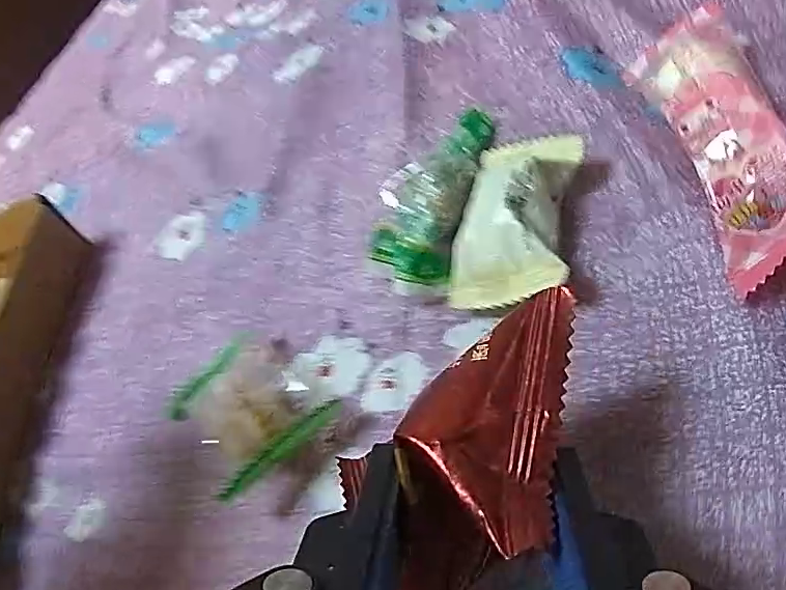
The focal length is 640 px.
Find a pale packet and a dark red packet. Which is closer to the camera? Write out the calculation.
Pale packet: at (513, 225), depth ~ 16.9 cm
Dark red packet: at (487, 412), depth ~ 11.3 cm
Compare the depths: 11.3 < 16.9
Closer to the camera: dark red packet
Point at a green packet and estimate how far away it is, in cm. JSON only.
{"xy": [436, 204], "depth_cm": 18.4}
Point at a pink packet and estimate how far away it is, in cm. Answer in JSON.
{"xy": [736, 163], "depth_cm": 14.8}
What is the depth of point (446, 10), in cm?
25.5
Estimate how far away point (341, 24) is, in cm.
28.2
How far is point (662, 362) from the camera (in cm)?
14.8
